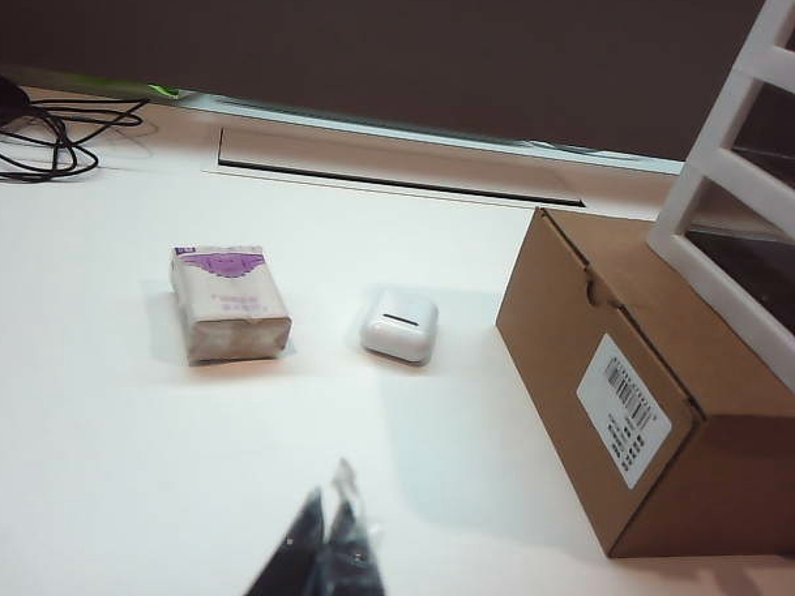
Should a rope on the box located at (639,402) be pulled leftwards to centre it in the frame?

Yes.

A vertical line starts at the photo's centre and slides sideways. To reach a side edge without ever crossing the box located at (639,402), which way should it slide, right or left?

Left.

